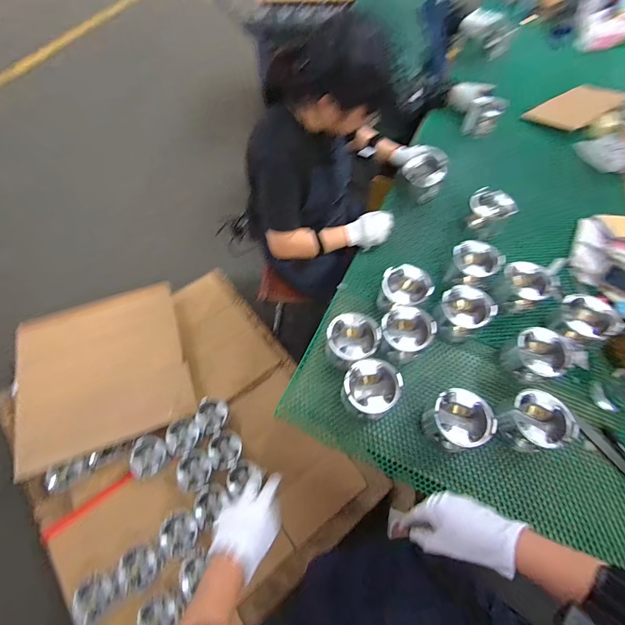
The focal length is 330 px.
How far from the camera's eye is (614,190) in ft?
3.908

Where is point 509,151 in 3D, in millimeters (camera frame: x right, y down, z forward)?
(792, -649, 1341)

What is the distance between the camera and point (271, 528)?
0.538m

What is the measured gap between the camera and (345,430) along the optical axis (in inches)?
28.95

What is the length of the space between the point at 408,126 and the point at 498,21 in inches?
35.75

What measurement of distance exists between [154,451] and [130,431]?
133mm

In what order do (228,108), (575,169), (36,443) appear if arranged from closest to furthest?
(36,443) < (575,169) < (228,108)

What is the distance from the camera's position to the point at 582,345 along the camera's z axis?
0.832 meters

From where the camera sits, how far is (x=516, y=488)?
0.695 metres

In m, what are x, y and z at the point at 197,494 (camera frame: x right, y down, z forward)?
(-0.374, 0.592, 1.085)

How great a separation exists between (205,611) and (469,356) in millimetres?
726

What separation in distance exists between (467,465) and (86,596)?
1113 millimetres

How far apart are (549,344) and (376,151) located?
2.614ft

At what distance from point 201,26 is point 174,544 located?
8.290 ft

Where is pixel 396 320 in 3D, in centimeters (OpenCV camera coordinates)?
(20.2, 2.0, 79.8)

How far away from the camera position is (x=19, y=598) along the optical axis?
107.4 cm

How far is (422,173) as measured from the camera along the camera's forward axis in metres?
1.043

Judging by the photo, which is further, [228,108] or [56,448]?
[228,108]

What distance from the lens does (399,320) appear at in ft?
2.610

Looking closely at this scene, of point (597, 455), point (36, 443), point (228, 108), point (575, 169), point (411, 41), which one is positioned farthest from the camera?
point (228, 108)

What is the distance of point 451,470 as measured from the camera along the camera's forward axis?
70.1cm

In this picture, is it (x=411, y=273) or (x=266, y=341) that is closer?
(x=411, y=273)

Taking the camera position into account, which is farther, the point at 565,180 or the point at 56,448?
the point at 565,180
